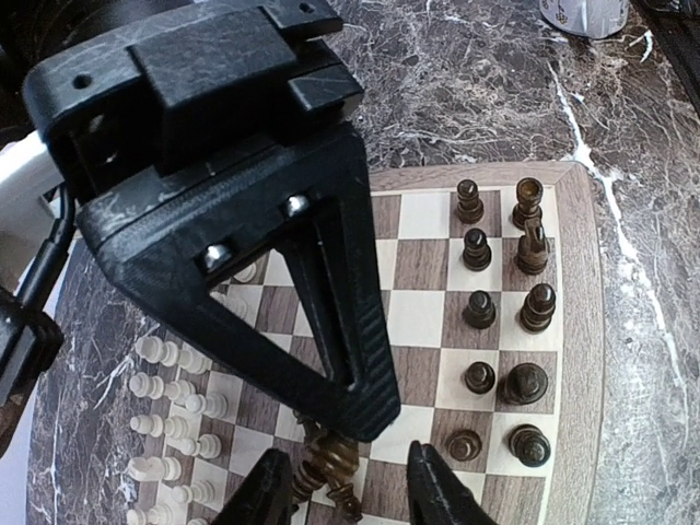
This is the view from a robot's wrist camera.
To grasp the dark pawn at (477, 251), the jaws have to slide right.
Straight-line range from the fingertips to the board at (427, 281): 12.4 cm.
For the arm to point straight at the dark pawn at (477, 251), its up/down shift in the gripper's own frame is 2.3 cm up.
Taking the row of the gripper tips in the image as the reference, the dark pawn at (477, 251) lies above it.
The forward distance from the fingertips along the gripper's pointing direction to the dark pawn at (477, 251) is 9.8 cm.
